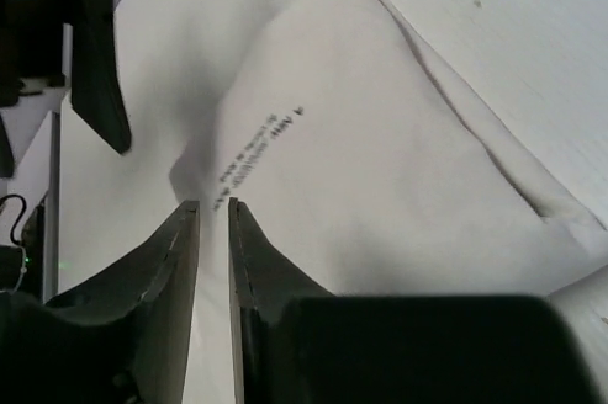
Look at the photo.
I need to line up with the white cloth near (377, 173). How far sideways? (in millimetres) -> My estimate is 71 millimetres to the right.
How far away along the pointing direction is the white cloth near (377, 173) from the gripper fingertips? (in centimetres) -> 5.3 centimetres from the fingertips.
